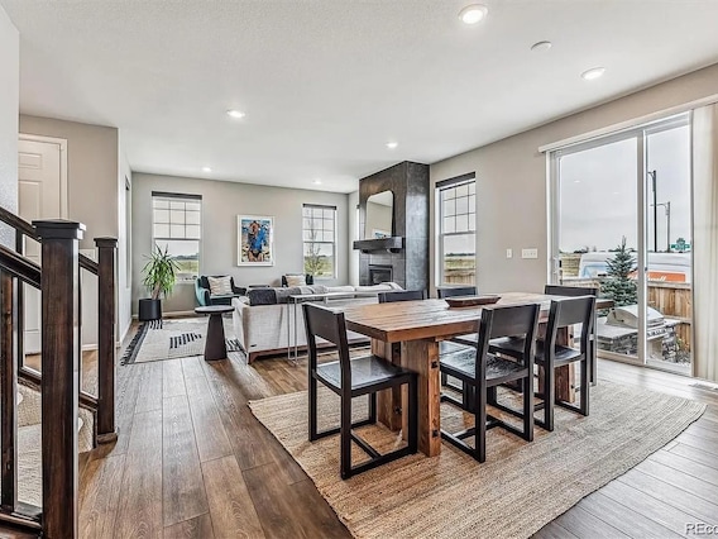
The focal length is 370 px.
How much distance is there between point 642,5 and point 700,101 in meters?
1.33

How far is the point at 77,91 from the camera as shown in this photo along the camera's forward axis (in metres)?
3.49

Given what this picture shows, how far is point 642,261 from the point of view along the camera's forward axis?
11.7 feet

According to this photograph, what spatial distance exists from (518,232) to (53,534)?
4.86 m

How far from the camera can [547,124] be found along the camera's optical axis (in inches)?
171

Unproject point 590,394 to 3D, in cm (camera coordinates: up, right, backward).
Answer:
(-96, 178, -281)

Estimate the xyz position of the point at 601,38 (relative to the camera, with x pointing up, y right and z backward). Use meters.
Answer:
(1.68, 1.76, -2.66)

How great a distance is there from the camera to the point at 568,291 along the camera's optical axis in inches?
126

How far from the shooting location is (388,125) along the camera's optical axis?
4439 mm

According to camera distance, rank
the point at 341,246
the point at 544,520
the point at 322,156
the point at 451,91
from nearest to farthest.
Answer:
the point at 544,520 → the point at 451,91 → the point at 322,156 → the point at 341,246

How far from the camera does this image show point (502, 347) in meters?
2.41

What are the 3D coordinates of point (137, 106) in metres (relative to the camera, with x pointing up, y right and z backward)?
(1.70, -2.31, -3.85)

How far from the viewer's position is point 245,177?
727 cm

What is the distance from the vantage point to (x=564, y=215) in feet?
14.1

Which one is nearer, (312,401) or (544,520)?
(544,520)

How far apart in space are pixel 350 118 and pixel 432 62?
141 cm

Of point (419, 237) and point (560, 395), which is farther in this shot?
point (419, 237)

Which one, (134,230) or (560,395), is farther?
(134,230)

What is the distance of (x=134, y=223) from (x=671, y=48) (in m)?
7.75

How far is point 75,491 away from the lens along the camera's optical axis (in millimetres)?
1217

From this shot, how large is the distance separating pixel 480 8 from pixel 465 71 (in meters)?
0.81

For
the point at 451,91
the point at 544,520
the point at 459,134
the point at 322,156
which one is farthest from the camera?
the point at 322,156

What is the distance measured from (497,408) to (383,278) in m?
4.29
